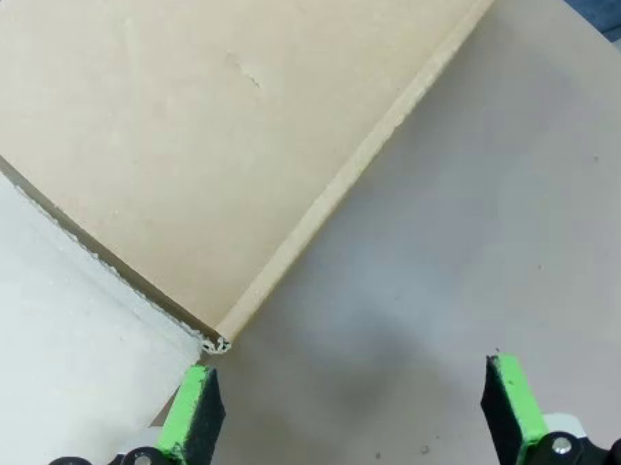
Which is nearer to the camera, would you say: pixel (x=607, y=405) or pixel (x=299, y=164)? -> pixel (x=299, y=164)
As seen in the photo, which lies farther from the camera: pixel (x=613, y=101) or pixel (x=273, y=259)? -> pixel (x=613, y=101)
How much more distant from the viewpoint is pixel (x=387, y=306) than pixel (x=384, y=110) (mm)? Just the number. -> 101
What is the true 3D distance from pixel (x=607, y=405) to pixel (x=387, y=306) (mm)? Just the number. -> 160
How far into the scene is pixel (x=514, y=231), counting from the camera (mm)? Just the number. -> 267
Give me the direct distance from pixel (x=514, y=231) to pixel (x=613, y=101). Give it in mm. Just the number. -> 130
